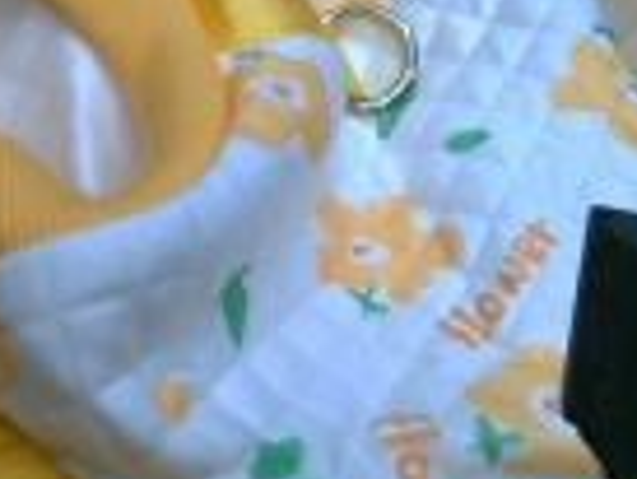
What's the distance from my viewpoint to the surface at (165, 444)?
0.13 m

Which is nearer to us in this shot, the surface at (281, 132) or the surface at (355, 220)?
The surface at (281, 132)

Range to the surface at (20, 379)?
0.13 m

